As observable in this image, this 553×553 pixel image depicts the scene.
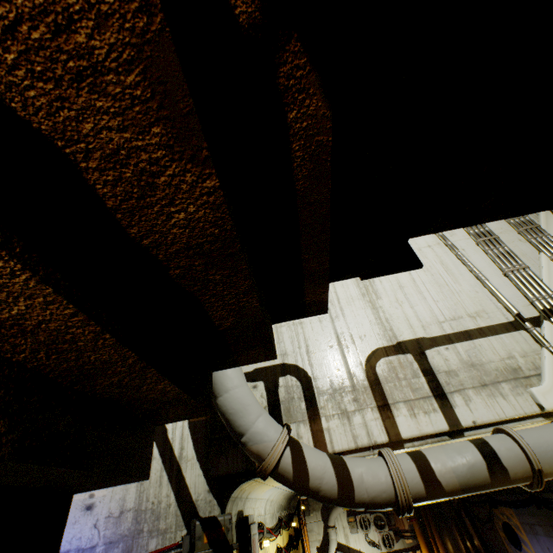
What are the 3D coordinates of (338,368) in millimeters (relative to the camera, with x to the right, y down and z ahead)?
(1016, 1513, 4547)

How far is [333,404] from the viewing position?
4.21 m

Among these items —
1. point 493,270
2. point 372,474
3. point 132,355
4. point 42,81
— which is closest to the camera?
point 42,81

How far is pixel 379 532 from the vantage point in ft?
51.7

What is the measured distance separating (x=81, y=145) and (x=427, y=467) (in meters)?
4.12

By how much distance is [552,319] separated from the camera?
444 cm

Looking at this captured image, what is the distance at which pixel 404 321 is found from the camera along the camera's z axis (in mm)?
4902

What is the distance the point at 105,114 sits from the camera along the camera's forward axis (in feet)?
1.94

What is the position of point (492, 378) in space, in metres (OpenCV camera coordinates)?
(3.23, 1.52, 4.15)

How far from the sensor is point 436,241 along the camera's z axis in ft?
19.6

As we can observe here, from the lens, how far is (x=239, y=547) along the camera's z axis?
13.0 feet

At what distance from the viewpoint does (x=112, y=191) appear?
722 mm

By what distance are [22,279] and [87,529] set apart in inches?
158

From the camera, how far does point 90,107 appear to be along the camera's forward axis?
58cm

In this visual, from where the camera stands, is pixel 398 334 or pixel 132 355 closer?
pixel 132 355

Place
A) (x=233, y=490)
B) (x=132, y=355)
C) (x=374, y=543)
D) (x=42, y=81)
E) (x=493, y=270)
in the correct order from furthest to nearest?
(x=374, y=543), (x=493, y=270), (x=233, y=490), (x=132, y=355), (x=42, y=81)

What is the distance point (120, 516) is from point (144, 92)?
441cm

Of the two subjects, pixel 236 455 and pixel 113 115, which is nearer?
pixel 113 115

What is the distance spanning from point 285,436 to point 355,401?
1.42 meters

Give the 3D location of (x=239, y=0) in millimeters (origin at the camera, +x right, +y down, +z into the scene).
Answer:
(-88, -660, 661)

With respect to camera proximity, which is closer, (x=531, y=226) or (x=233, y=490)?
(x=233, y=490)

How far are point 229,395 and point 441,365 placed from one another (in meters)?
3.31

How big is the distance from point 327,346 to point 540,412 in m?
2.99
